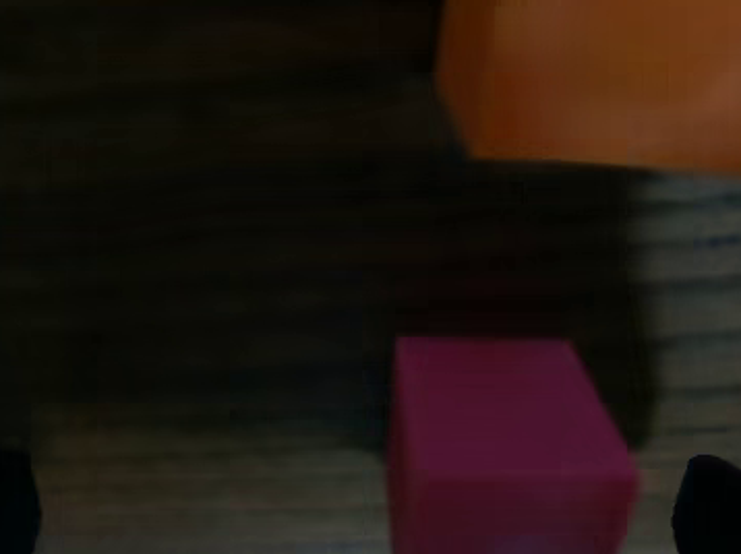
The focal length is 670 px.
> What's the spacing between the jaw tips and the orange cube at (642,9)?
roughly 7.4 centimetres
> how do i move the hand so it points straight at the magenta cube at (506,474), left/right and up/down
right 1.8 centimetres / up 2.1 centimetres
